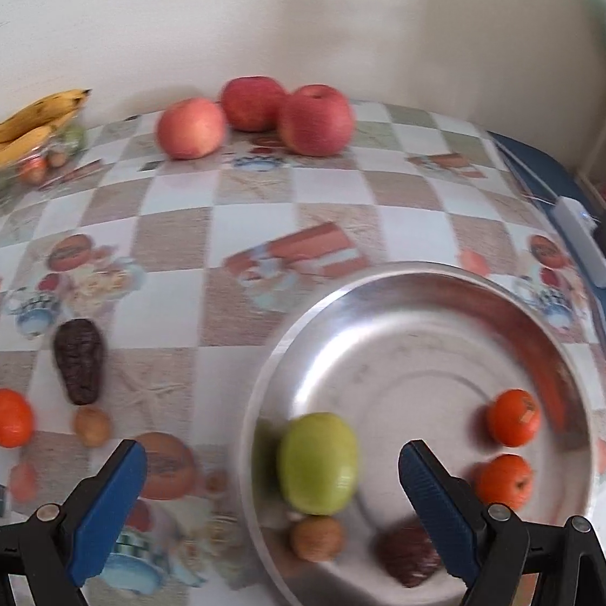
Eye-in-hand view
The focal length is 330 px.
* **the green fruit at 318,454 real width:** 3.7 centimeters
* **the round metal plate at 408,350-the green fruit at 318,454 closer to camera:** the green fruit
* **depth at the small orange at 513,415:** 15.0 centimeters
